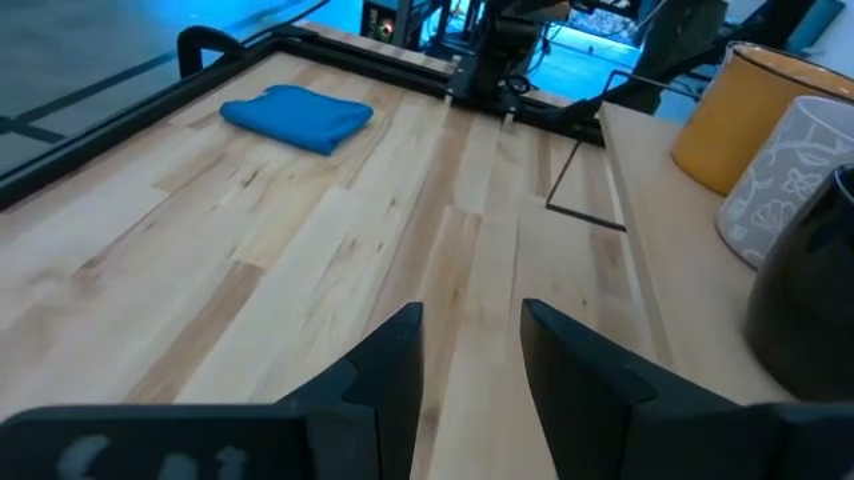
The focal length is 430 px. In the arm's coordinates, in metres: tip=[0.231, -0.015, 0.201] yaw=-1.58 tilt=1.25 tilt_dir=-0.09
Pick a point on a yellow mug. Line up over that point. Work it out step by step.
Yellow mug: at (766, 78)
Where the gripper would land: below the picture
Gap right in the picture ≈ 0.228 m
Gap up in the picture ≈ 0.242 m
Picture right, in the arm's axes = (cos(yaw), sin(yaw)) = (cos(-1.58), sin(-1.58)) = (-0.009, -1.000)
Picture up, in the arm's axes = (-sin(yaw), cos(yaw)) = (1.000, -0.009)
Move = gap right × picture right + gap up × picture up = 0.228 × (-0.009, -1.000) + 0.242 × (1.000, -0.009) = (0.240, -0.230) m
New position = tip + move = (0.231, -0.015) + (0.240, -0.230) = (0.471, -0.245) m
Length of the move = √(0.240² + (-0.230)²) = 0.332 m
Lined up before moving (within 0.02 m)? 0.332 ≥ 0.02, so no
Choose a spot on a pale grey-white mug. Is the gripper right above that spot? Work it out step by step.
Pale grey-white mug: at (807, 147)
Where the gripper would land: below the picture
Gap right in the picture ≈ 0.207 m
Gap up in the picture ≈ 0.155 m
Picture right, in the arm's axes = (cos(yaw), sin(yaw)) = (cos(-1.58), sin(-1.58)) = (-0.009, -1.000)
Picture up, in the arm's axes = (-sin(yaw), cos(yaw)) = (1.000, -0.009)
Move = gap right × picture right + gap up × picture up = 0.207 × (-0.009, -1.000) + 0.155 × (1.000, -0.009) = (0.153, -0.208) m
New position = tip + move = (0.231, -0.015) + (0.153, -0.208) = (0.384, -0.223) m
Length of the move = √(0.153² + (-0.208)²) = 0.258 m
Lined up (within 0.02 m)? 0.258 ≥ 0.02, so no
